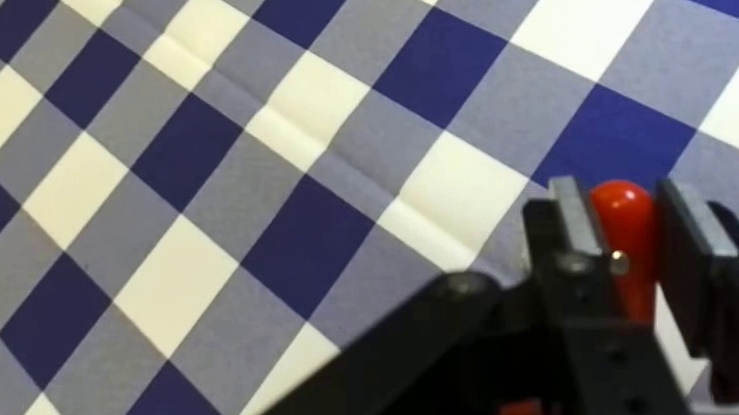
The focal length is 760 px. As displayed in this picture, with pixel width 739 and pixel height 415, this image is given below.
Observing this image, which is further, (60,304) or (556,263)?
(60,304)

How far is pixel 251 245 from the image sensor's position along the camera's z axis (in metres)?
0.314

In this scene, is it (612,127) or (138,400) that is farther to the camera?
(138,400)

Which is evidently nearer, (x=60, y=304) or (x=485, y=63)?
(x=485, y=63)

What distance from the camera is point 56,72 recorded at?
16.17 inches

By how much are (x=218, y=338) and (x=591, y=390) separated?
0.761 feet

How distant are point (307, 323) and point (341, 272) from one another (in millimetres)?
22

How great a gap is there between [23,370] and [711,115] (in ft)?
0.960

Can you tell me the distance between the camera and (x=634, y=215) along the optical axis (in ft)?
0.498

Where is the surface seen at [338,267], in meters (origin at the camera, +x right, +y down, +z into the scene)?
(-0.011, 0.022, 0.292)

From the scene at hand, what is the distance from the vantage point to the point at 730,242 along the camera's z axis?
13.1cm

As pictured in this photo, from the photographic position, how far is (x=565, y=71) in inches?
10.86

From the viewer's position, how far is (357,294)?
0.284 m

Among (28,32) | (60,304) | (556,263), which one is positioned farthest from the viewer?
(28,32)

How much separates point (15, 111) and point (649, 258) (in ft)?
1.174

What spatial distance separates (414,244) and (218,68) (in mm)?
140

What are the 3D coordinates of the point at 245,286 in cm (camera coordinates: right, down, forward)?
(-4.7, 3.0, 30.8)

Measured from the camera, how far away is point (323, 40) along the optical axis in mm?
337

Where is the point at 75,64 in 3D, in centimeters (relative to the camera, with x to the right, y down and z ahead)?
(-14.7, -7.3, 40.7)

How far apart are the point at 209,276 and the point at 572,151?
152 millimetres

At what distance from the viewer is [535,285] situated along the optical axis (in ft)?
0.406

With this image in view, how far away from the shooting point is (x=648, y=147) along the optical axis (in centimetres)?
25.0

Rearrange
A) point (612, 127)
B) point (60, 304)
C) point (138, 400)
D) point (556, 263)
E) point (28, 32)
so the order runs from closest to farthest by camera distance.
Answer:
point (556, 263)
point (612, 127)
point (138, 400)
point (60, 304)
point (28, 32)
